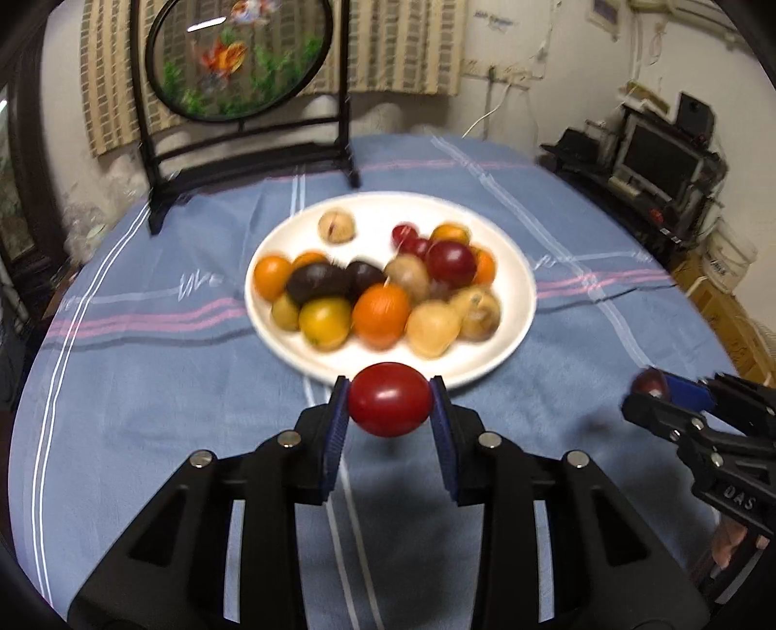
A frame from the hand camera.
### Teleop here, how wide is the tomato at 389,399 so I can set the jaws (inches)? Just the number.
1.2

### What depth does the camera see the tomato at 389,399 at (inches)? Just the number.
4.0

